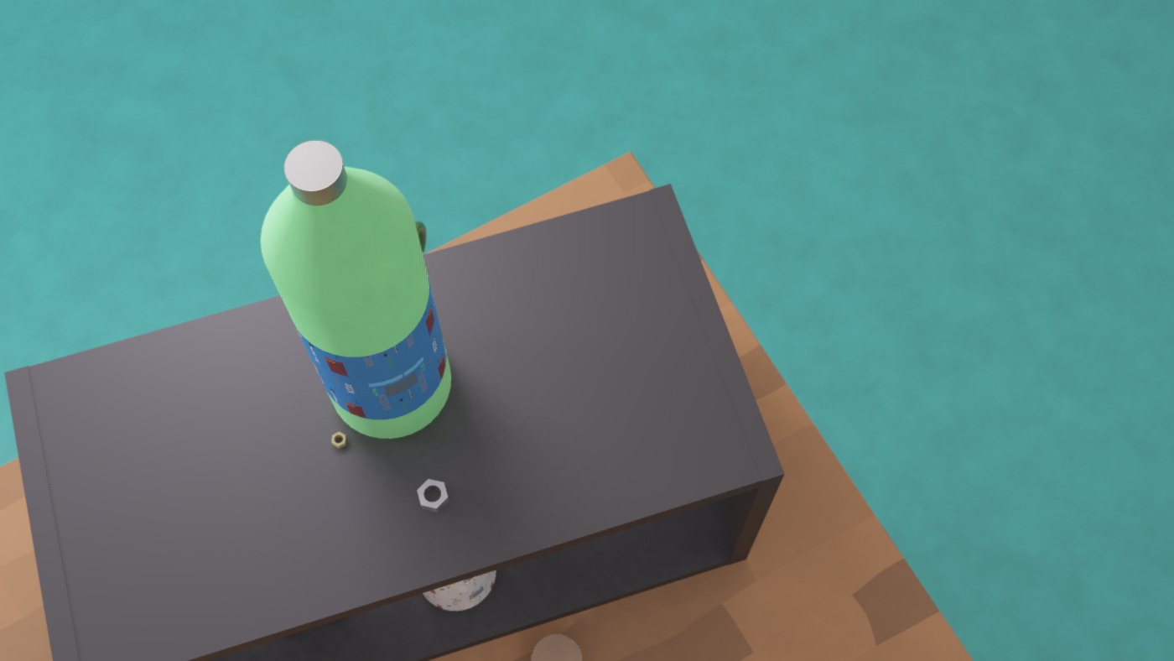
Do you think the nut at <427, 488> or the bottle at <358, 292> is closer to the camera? Pretty sure it's the bottle.
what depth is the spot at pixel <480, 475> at Looks like 97.8 cm.
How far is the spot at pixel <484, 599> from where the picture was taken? Estimated at 117.8 cm.
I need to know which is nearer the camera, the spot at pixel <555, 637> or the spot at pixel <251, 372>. Pretty sure it's the spot at pixel <251, 372>.
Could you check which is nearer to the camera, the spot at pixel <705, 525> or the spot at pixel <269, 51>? The spot at pixel <705, 525> is the nearer one.
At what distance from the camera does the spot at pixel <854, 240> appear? Somewhere near 210.8 cm.
